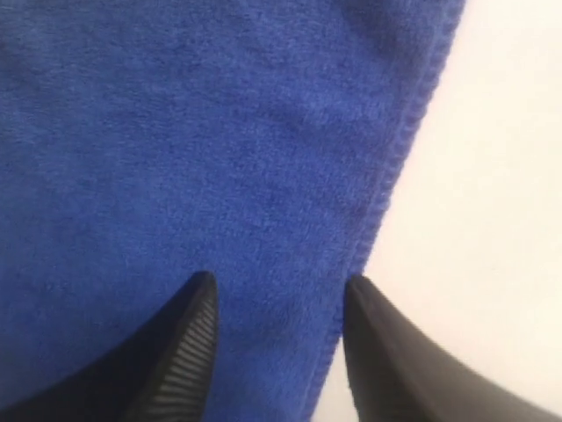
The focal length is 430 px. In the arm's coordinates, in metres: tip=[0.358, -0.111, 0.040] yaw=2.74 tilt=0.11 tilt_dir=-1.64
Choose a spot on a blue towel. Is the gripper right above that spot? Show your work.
Blue towel: at (221, 136)
Where the gripper would land: (280, 257)
Error right in the image ≈ -0.022 m
Error up in the image ≈ 0.043 m
Image right, in the arm's axes = (cos(yaw), sin(yaw)) = (cos(2.74), sin(2.74)) = (-0.920, 0.391)
Image up, in the arm's axes = (-sin(yaw), cos(yaw)) = (-0.391, -0.920)
Move = error right × image right + error up × image up = -0.022 × (-0.920, 0.391) + 0.043 × (-0.391, -0.920) = (0.003, -0.048) m
Target = tip + move = (0.358, -0.111) + (0.003, -0.048) = (0.361, -0.159) m
Length of the move = √(0.003² + (-0.048)²) = 0.048 m
Lined up (within 0.02 m)? 0.048 ≥ 0.02, so no
